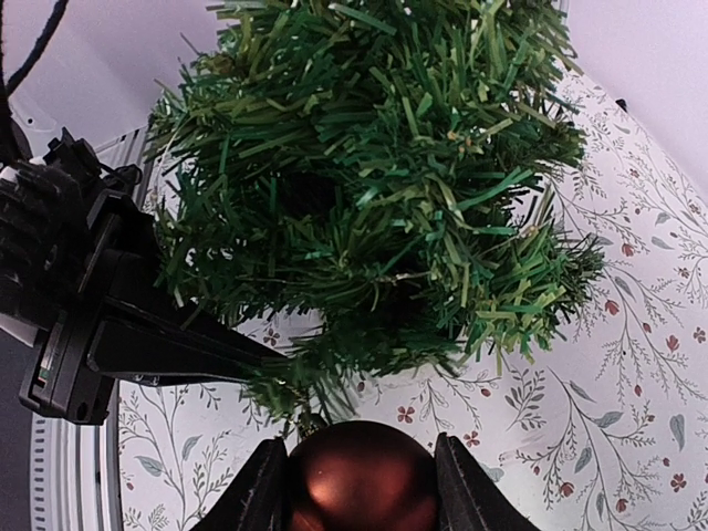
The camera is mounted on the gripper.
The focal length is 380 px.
What's the length of the vector from the surface at (429,422) to the surface at (61,455)? Roughly is fine. Reply in plain English.

The real-world distance between the surface at (429,422) and the surface at (61,455) is approximately 0.37 meters.

What's the length of the vector from the surface at (337,258) to the surface at (364,27)? Roughly is fine. Reply in plain English.

The real-world distance between the surface at (337,258) and the surface at (364,27) is approximately 0.07 meters.

What's the length of the vector from the surface at (616,366) to the surface at (292,247)? Roughly is fine. Reply in plain English.

The real-world distance between the surface at (616,366) and the surface at (292,247) is approximately 0.30 meters.

Estimate the camera's range to the surface at (429,422). Roughly is fine. Reply in plain English.

The estimated depth of the surface at (429,422) from the camera is 0.27 meters.

Which is nearest the camera out of the surface at (616,366) and the surface at (364,27)? Reply in plain English.

Between the surface at (616,366) and the surface at (364,27), the one more in the foreground is the surface at (364,27).

